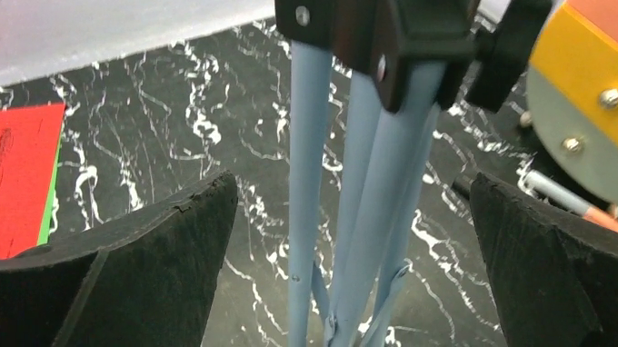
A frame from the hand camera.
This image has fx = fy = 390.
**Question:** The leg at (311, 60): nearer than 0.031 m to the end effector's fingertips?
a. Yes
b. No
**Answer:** b

